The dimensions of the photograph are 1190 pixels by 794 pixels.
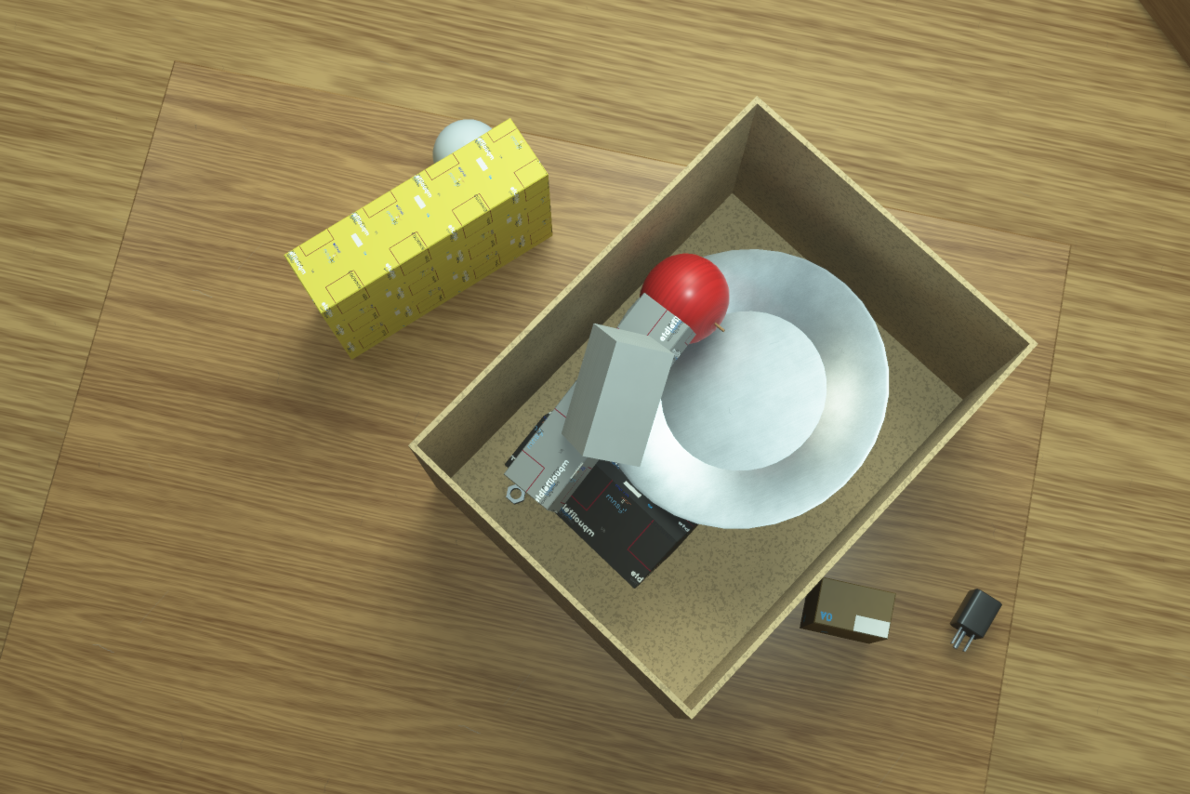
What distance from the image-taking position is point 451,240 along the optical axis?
127.3 cm

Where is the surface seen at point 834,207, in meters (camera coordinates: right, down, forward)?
(0.202, -0.160, 1.275)

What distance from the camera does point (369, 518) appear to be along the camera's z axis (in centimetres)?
137.8

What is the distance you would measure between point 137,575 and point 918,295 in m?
0.738

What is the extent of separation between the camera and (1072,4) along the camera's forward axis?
2.395 metres

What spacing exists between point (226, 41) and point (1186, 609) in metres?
1.693

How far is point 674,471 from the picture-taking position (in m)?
1.284

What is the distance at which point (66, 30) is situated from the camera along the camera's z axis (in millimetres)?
2378

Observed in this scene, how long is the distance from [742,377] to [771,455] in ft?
0.245

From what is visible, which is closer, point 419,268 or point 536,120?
point 419,268

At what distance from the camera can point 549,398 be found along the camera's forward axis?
4.588 feet

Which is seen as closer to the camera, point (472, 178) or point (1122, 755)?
point (472, 178)

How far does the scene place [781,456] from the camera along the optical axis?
1.271 meters

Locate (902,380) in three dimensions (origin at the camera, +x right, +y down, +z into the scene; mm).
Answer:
(286, -15, 1403)

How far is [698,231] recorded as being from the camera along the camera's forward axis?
4.699 feet

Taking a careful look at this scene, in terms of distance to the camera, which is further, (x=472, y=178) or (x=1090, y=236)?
(x=1090, y=236)

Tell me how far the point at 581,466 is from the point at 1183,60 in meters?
1.600
